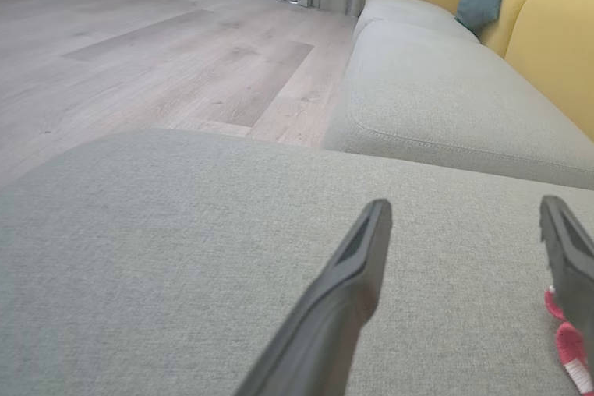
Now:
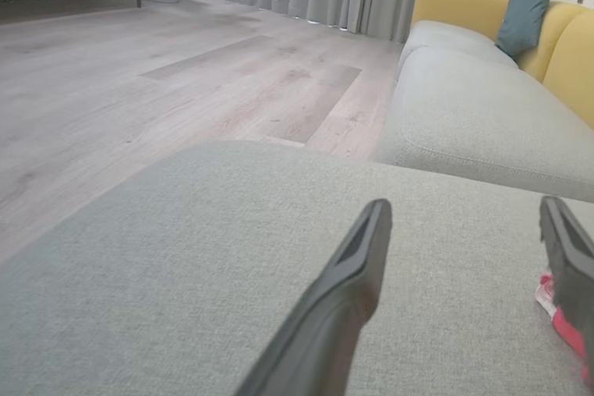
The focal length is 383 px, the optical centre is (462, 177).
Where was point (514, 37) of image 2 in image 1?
[474, 10]
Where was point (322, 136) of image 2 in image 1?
[270, 119]
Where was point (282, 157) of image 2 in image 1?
[204, 147]
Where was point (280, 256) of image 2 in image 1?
[188, 272]
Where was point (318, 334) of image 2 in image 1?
on the gripper
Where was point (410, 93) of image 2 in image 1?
[362, 70]
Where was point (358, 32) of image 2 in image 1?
[310, 5]
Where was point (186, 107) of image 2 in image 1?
[114, 91]
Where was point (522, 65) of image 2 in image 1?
[483, 39]
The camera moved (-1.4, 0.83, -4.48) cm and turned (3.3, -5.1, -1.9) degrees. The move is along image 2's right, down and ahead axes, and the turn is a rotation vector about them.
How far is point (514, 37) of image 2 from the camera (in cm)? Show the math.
Match in image 1: (474, 10)
Lens distortion: small
Corrected for the turn = (474, 10) rotated by (-3.3, 5.1, 1.9) degrees = (513, 36)
Shift in x = 513 − 514 = -1 px, too small to triangulate
Depth ≈ 194.5 cm
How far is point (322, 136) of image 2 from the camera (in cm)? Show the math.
Match in image 1: (270, 119)
Lens distortion: small
Corrected for the turn = (270, 119) rotated by (-3.3, 5.1, 1.9) degrees = (314, 138)
Shift in x = 314 − 322 = -8 px, too small to triangulate
Depth ≈ 136.8 cm
